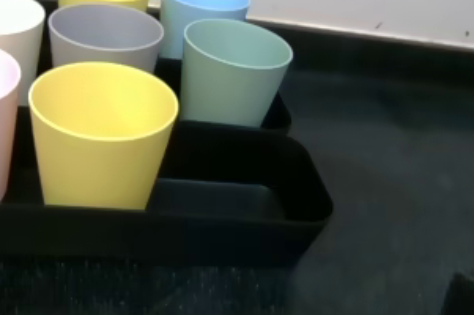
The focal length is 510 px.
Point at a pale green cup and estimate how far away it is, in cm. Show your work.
Location: (232, 65)
Edge pixels: (183, 66), (282, 77)
Span in pixels = √((282 − 183)² + (77 − 66)²) = 100 px
True span ≈ 6.4 cm
Depth = focal length × true span ÷ span in pixels = 510 × 6.4 ÷ 100 = 32.6 cm
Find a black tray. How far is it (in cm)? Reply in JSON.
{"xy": [255, 180], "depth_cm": 34.9}
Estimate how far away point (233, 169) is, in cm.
34.3
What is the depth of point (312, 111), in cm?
46.6
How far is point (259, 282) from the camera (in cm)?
28.9
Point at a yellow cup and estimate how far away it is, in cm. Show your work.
Location: (101, 103)
Edge pixels: (97, 207), (105, 64)
Span in pixels = √((105 − 97)² + (207 − 64)²) = 143 px
True span ≈ 7.9 cm
Depth = focal length × true span ÷ span in pixels = 510 × 7.9 ÷ 143 = 28.2 cm
